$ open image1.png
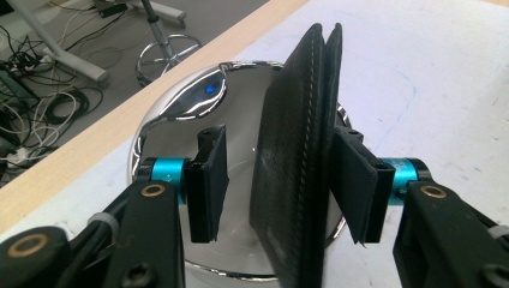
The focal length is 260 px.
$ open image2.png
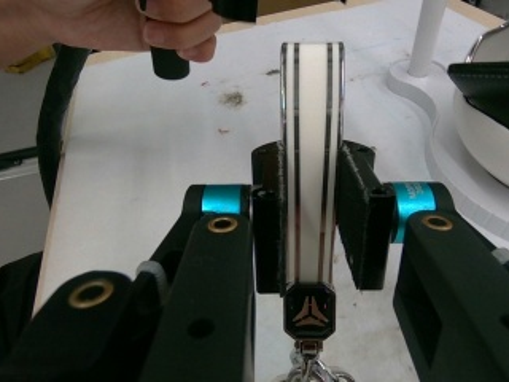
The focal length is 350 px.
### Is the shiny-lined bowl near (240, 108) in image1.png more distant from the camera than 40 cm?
No

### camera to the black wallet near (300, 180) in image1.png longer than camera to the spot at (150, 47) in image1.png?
No

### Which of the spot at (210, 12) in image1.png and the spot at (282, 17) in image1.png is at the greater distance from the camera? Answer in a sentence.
Between the spot at (210, 12) in image1.png and the spot at (282, 17) in image1.png, the greater distance from the camera belongs to the spot at (210, 12) in image1.png.

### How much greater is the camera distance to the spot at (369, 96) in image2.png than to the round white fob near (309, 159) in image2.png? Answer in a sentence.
Along the optical axis, the spot at (369, 96) in image2.png is offset behind the round white fob near (309, 159) in image2.png by 23.9 cm.

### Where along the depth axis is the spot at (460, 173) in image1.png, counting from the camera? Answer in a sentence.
In camera coordinates, the spot at (460, 173) in image1.png has a depth of 22.1 cm.

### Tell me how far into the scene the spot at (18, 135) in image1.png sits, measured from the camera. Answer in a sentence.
Seen from the camera, the spot at (18, 135) in image1.png lies at a depth of 116.6 cm.

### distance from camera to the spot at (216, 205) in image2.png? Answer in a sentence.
The photo places the spot at (216, 205) in image2.png at a depth of 8.9 cm.

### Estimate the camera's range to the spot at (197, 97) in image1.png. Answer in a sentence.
Measured from the camera, the spot at (197, 97) in image1.png is 13.6 cm away.

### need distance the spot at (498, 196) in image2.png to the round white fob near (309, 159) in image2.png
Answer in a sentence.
A straight line from the spot at (498, 196) in image2.png to the round white fob near (309, 159) in image2.png would be 18.9 cm long.

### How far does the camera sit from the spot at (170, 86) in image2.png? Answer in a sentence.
The distance between the lens and the spot at (170, 86) in image2.png is 40.2 cm.

